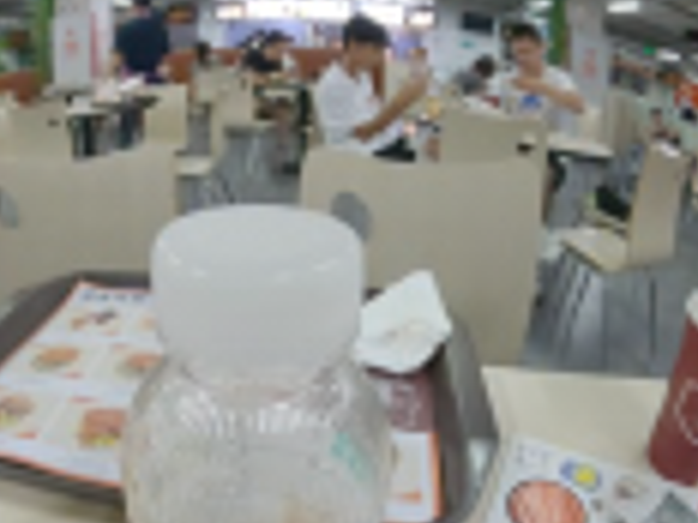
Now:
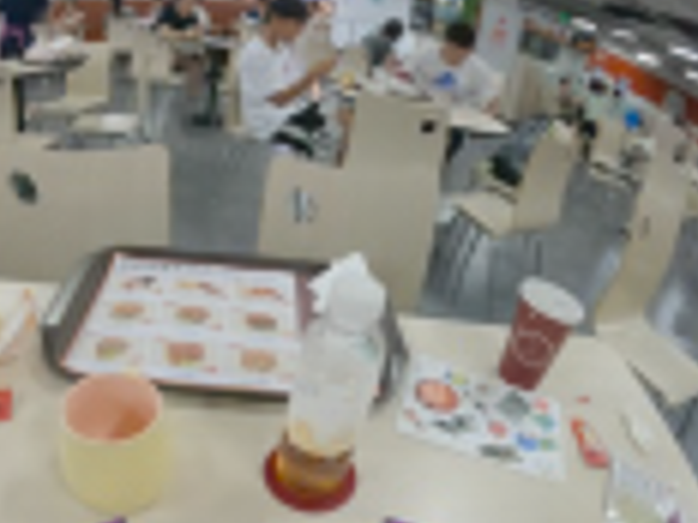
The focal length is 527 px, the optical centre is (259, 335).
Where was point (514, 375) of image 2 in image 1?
[671, 462]
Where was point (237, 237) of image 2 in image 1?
hidden
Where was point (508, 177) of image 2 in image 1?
[616, 209]
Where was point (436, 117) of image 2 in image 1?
[532, 138]
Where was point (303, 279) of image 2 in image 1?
hidden
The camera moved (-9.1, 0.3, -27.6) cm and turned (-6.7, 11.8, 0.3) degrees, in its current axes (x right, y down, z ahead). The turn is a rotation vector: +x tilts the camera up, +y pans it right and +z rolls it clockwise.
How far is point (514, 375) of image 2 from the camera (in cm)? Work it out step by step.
Same point in image 1: (671, 462)
Lens distortion: too large to triangulate
Depth by eye: about 62.4 cm
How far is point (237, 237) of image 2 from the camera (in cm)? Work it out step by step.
Same point in image 1: hidden, so can't triangulate
Depth by eye: about 267.9 cm
